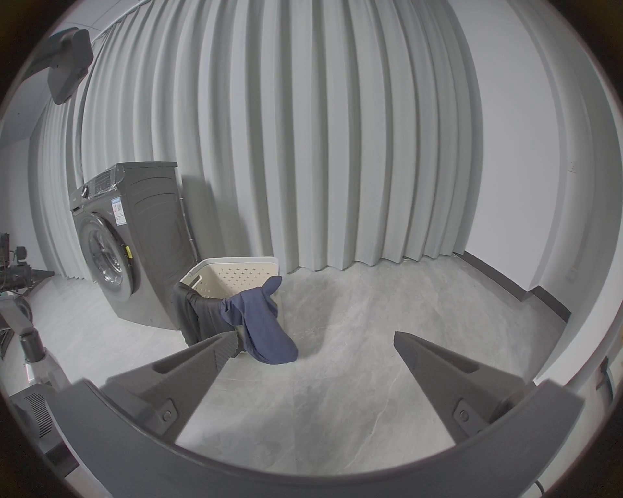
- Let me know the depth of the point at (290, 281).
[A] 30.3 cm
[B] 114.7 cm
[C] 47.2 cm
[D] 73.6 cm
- [B] 114.7 cm
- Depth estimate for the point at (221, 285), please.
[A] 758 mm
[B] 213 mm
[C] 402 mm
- [A] 758 mm
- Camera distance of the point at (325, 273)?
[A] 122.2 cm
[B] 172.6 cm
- [A] 122.2 cm
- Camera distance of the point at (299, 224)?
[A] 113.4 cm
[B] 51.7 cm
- [A] 113.4 cm
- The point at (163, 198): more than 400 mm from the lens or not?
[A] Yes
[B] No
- [A] Yes
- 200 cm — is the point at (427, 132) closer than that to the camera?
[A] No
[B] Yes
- [B] Yes
